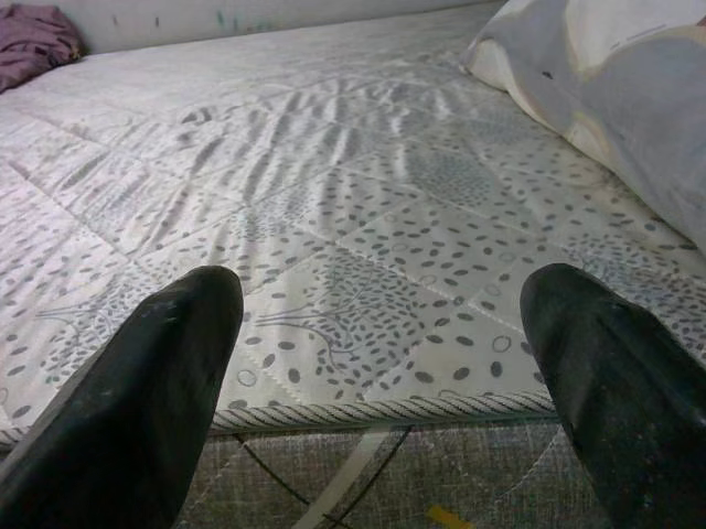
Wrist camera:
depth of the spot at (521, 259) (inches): 10.9
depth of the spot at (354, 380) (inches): 8.2
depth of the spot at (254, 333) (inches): 9.4
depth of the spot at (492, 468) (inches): 7.5
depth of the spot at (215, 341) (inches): 3.5
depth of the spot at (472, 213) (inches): 12.9
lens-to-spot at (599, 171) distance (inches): 14.5
